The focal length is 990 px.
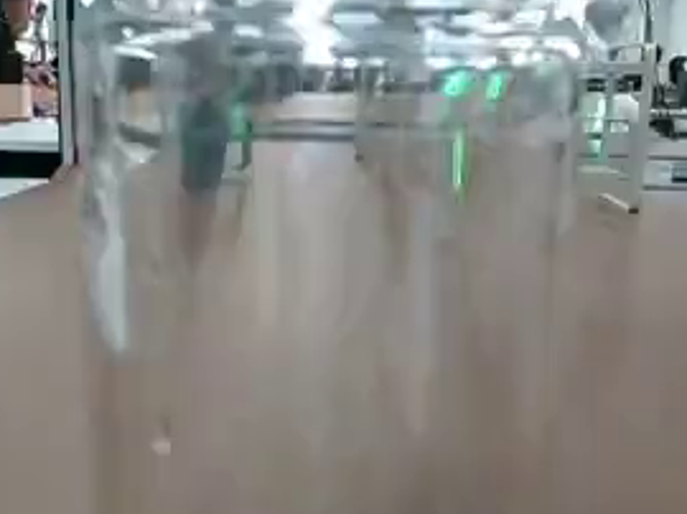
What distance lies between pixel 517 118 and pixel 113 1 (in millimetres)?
59

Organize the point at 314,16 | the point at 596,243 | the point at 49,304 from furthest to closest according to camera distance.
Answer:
1. the point at 596,243
2. the point at 49,304
3. the point at 314,16

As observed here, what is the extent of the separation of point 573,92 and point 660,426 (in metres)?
0.30

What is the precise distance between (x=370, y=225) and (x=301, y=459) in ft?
0.12

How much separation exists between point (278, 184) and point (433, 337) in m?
0.03

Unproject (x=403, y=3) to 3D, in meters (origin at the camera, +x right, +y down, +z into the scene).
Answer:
(0.008, -0.033, 0.133)

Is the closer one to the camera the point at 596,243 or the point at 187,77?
the point at 187,77

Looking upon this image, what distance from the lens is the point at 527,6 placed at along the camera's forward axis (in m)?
0.13

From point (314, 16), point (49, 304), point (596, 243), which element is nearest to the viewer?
point (314, 16)

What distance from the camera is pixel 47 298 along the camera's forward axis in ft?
2.05

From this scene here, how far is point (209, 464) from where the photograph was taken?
15.1 cm

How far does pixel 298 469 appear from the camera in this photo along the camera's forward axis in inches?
5.82

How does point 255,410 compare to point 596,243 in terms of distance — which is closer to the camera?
point 255,410

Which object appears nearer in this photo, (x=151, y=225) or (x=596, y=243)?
(x=151, y=225)

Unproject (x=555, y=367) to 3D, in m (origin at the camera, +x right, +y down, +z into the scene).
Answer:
(0.108, 0.056, 0.496)

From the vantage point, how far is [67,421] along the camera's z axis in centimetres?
40.6

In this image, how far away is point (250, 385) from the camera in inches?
5.81

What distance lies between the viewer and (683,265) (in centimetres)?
79.0

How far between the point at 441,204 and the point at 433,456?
38mm

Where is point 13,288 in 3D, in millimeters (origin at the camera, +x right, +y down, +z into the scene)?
(-216, 22, 658)

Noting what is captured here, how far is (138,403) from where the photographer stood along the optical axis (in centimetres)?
15.4

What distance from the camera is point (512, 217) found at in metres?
0.14

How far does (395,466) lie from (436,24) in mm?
64
